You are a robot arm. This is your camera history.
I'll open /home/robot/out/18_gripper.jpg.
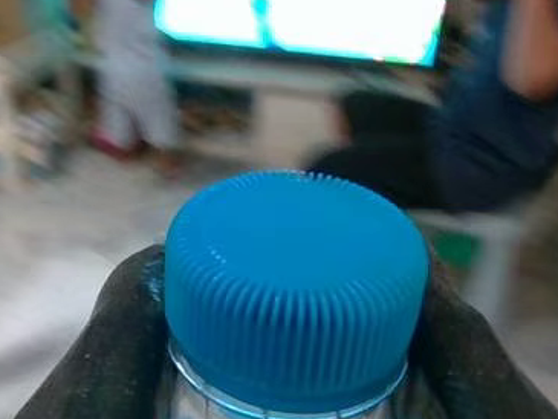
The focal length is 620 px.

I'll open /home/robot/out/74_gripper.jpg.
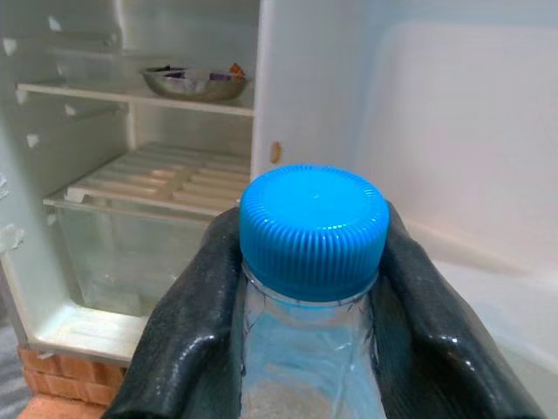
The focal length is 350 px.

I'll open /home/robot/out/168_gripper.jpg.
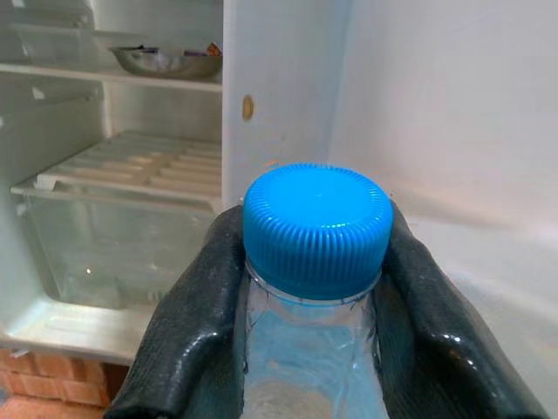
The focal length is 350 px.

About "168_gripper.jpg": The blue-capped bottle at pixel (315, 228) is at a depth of 6cm.
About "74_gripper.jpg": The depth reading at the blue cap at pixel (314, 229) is 6cm.
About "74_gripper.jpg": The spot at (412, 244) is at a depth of 7cm.
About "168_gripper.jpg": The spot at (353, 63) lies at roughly 22cm from the camera.
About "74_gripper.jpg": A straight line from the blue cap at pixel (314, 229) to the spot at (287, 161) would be 17cm long.
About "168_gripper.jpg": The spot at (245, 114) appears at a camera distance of 21cm.
